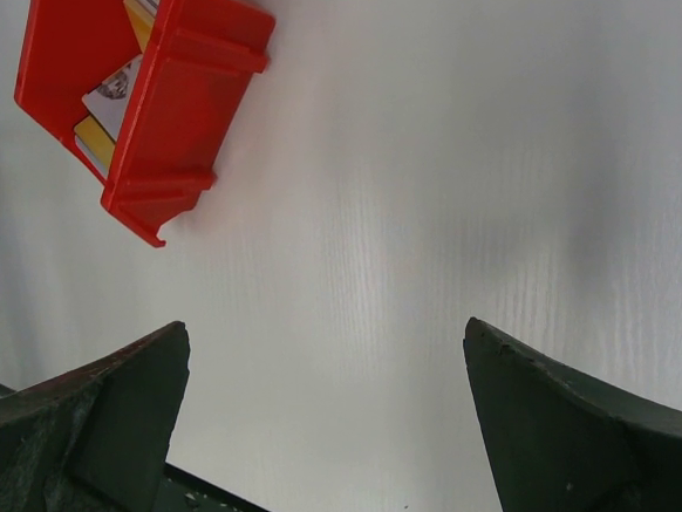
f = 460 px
<question>Depth to the surface at (544, 173), please.</question>
<answer>roughly 21.0 centimeters</answer>
<question>Which one is farther, camera-wise: the surface at (459, 340) or the surface at (38, 179)?</question>
<answer>the surface at (38, 179)</answer>
<question>In this photo, does the surface at (76, 393) lie less than 6 centimeters from the point the shot was taken from?</question>
<answer>no</answer>
